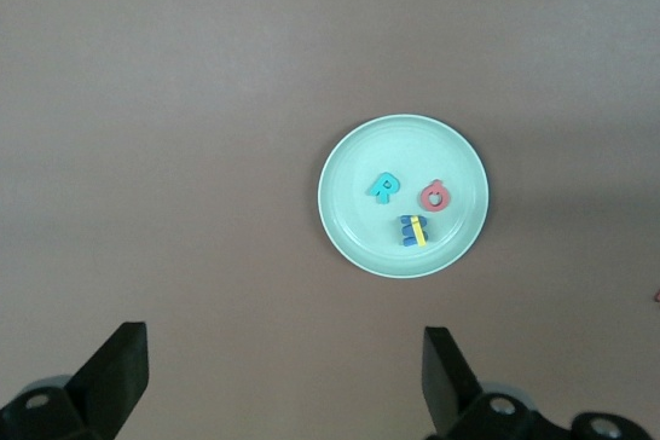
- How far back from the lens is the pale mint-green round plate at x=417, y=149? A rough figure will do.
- 56 cm
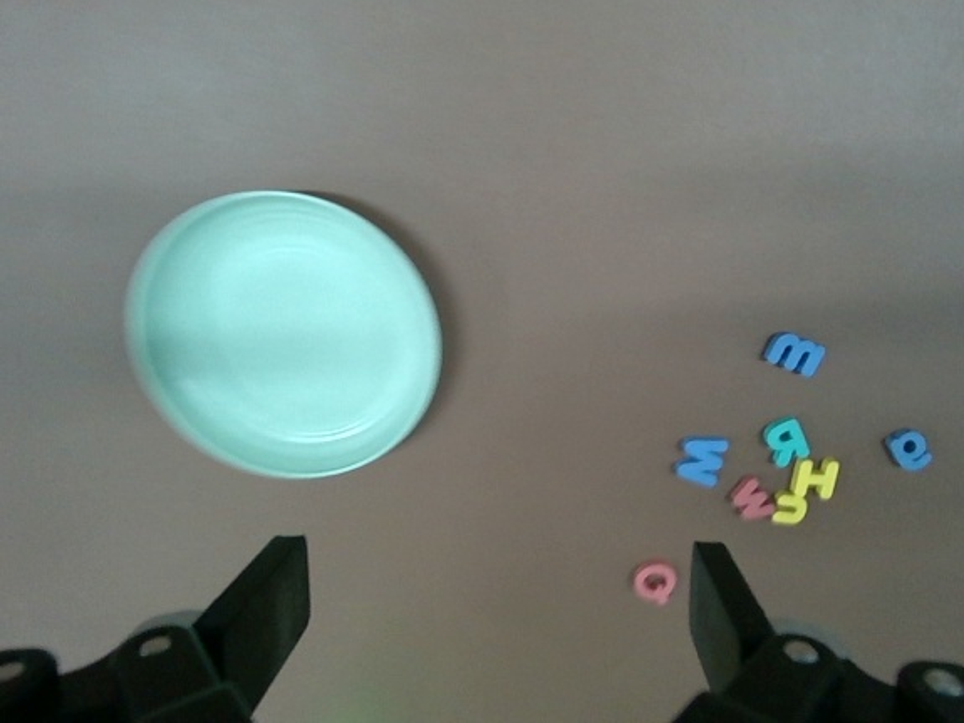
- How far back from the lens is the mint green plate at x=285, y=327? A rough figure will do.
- 45 cm
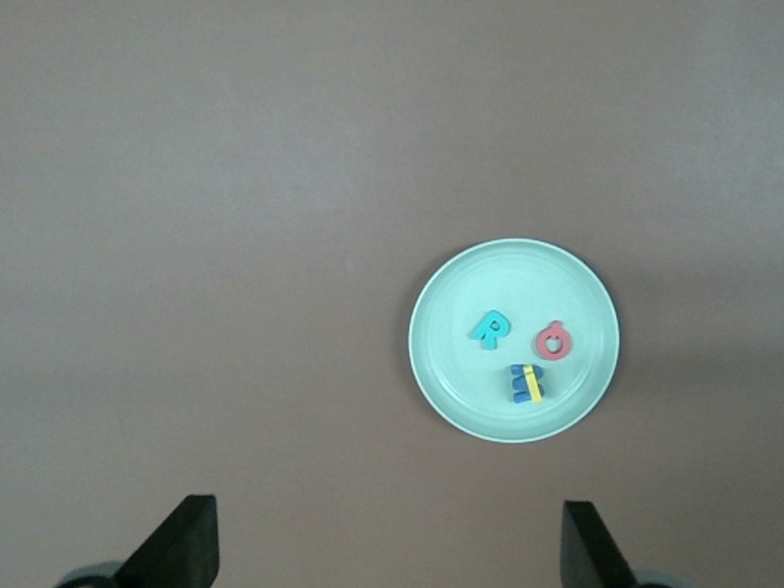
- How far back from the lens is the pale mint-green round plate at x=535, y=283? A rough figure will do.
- 57 cm
